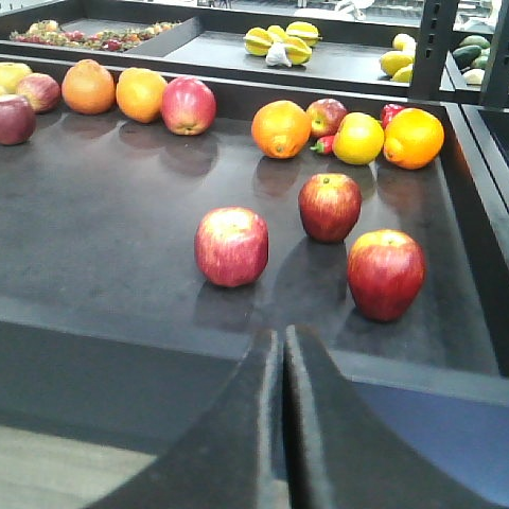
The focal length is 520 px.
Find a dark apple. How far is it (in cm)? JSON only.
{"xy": [331, 198], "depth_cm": 59.8}
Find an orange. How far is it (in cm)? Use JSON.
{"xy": [281, 126], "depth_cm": 82.4}
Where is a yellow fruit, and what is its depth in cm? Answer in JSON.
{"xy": [360, 138], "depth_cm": 82.0}
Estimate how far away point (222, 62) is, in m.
1.44
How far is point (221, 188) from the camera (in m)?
0.76
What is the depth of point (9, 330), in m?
0.38
